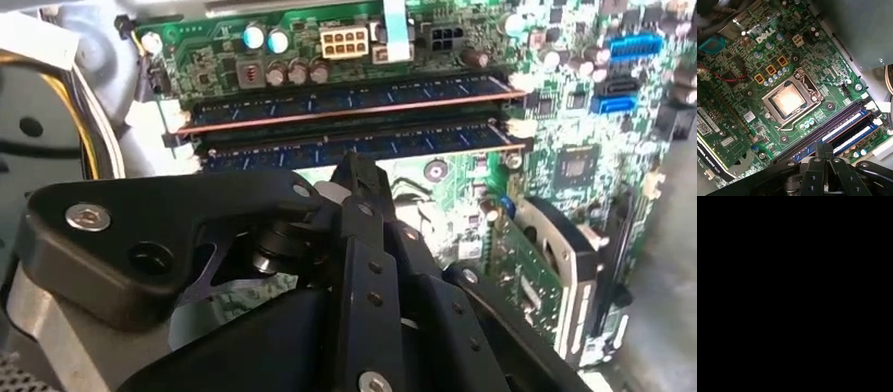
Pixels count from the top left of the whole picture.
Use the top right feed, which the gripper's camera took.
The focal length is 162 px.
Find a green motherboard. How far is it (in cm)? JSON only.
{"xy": [814, 66], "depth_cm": 20.5}
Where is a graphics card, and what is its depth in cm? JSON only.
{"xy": [704, 126], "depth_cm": 15.4}
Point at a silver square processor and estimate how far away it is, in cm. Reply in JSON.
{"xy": [787, 100], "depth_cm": 20.6}
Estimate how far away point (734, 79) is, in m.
0.203
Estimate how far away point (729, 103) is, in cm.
21.4
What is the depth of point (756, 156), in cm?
21.9
